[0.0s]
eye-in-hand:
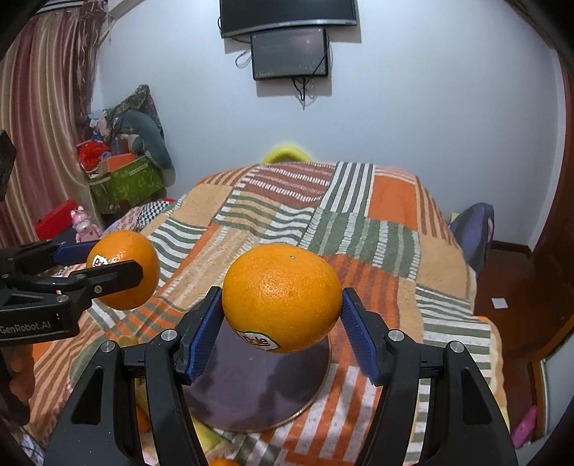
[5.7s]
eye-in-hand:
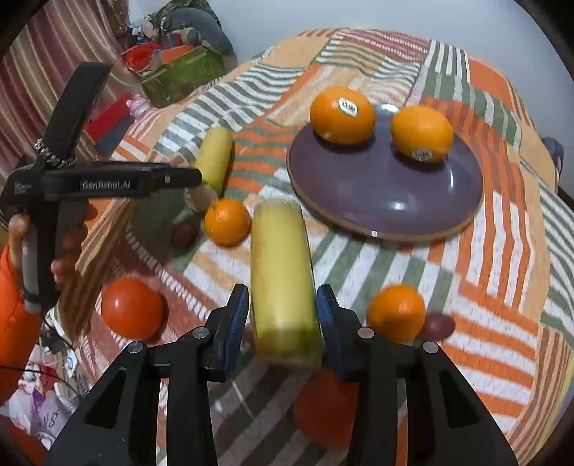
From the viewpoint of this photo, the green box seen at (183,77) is 102.1 cm away.
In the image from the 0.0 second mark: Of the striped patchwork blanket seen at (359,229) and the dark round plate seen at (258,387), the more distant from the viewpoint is the striped patchwork blanket.
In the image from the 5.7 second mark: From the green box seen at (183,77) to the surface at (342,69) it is 123.9 cm.
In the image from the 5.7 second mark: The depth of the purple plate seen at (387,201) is 16.5 cm.
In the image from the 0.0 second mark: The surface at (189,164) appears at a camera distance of 144.4 cm.
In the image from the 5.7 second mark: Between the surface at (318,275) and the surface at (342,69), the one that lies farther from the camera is the surface at (342,69).
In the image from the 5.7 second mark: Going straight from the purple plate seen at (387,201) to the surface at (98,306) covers 29.2 cm.
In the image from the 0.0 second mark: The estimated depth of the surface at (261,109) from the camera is 112.2 cm.
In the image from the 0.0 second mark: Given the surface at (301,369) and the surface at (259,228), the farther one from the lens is the surface at (259,228).
